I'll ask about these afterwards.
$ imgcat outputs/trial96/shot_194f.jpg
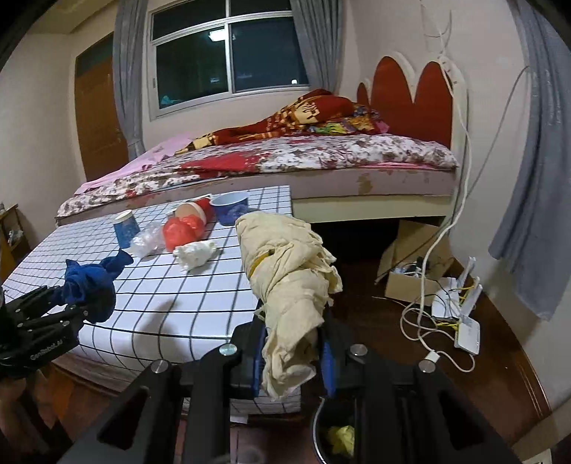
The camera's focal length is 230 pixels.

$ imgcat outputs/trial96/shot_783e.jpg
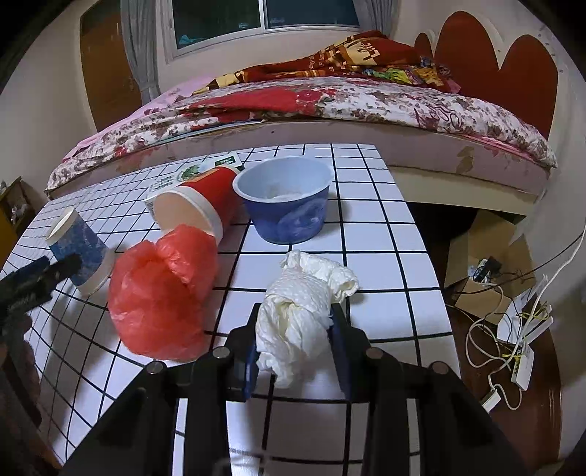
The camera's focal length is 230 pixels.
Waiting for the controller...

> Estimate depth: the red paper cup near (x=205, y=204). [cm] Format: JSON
{"value_cm": 16.2}
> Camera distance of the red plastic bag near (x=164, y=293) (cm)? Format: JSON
{"value_cm": 11.2}
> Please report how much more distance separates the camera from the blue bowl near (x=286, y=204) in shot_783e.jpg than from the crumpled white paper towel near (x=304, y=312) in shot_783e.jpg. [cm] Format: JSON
{"value_cm": 5.7}
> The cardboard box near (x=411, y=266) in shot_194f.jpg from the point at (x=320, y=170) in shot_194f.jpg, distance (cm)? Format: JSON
{"value_cm": 56.0}
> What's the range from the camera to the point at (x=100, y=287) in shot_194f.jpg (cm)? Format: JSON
{"value_cm": 14.2}
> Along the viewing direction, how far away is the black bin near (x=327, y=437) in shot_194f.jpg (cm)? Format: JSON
{"value_cm": 35.4}
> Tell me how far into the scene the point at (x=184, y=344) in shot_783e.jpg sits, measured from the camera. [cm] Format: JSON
{"value_cm": 11.6}
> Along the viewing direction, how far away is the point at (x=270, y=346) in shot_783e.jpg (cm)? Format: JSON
{"value_cm": 8.6}
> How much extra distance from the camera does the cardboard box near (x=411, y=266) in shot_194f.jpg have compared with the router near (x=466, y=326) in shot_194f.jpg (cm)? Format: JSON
{"value_cm": 31.4}
